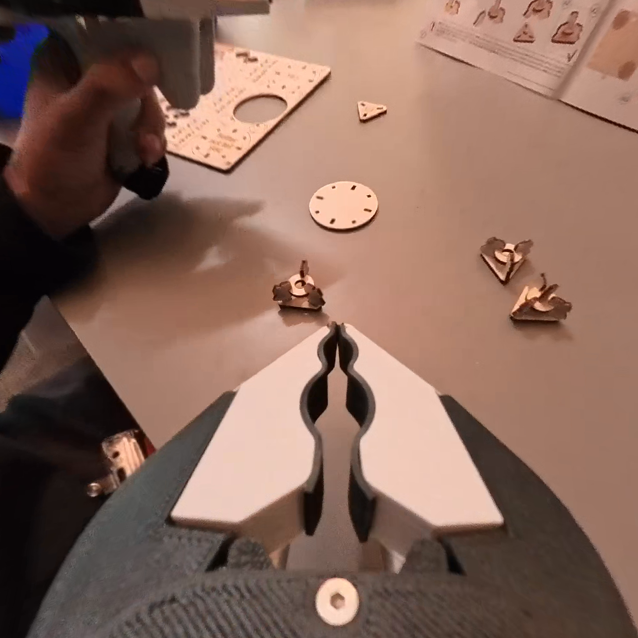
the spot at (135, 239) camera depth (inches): 11
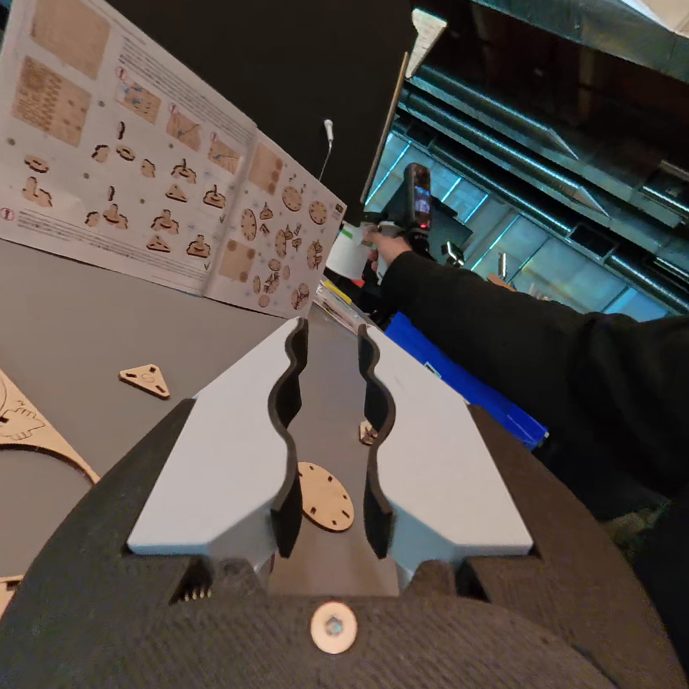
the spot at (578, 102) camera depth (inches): 164
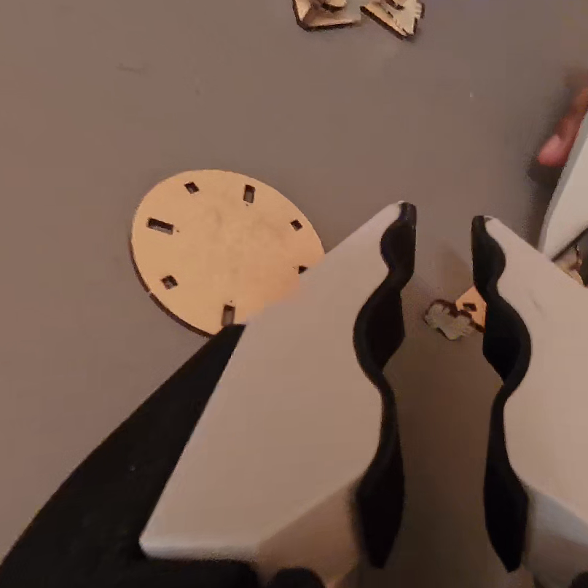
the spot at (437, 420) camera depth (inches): 7
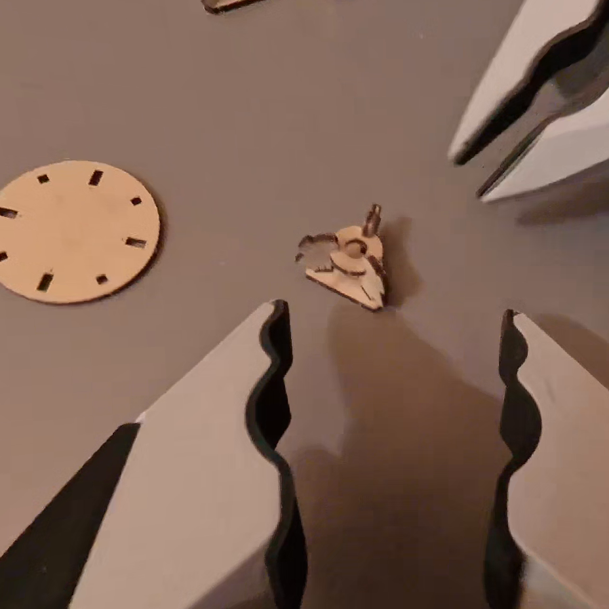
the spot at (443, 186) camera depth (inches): 8
